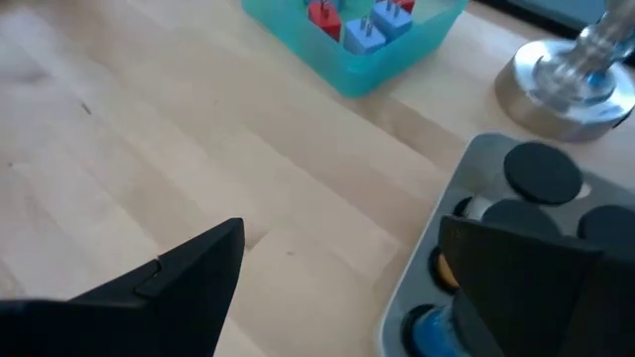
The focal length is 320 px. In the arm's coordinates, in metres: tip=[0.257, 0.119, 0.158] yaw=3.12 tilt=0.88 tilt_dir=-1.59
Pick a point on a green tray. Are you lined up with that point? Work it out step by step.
Green tray: at (359, 74)
Where the gripper would land, going straight down: (329, 307)
Offset right in the picture ≈ 0.033 m
Offset up in the picture ≈ 0.219 m
Picture right, in the arm's axes = (cos(yaw), sin(yaw)) = (cos(3.12), sin(3.12)) = (-1.000, 0.022)
Picture up, in the arm's axes = (-sin(yaw), cos(yaw)) = (-0.022, -1.000)
Move = offset right × picture right + offset up × picture up = 0.033 × (-1.000, 0.022) + 0.219 × (-0.022, -1.000) = (-0.038, -0.218) m
New position = tip + move = (0.257, 0.119) + (-0.038, -0.218) = (0.219, -0.099) m
Distance to move = √((-0.038)² + (-0.218)²) = 0.221 m
Lined up (within 0.02 m)? 0.221 ≥ 0.02, so no
